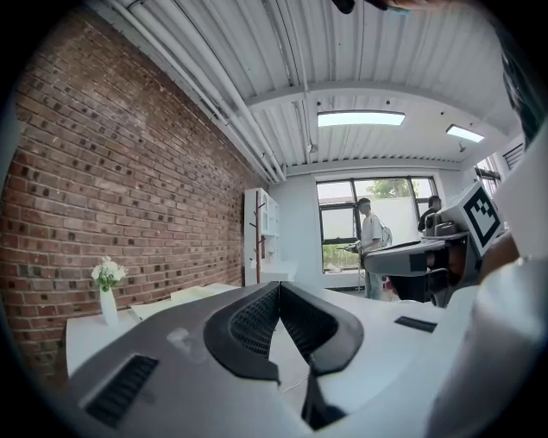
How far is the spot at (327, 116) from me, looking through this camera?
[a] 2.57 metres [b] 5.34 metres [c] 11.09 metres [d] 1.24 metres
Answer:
[d] 1.24 metres
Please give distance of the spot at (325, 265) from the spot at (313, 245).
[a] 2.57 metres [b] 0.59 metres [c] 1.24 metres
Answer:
[b] 0.59 metres
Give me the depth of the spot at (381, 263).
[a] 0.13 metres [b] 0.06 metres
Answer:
[a] 0.13 metres
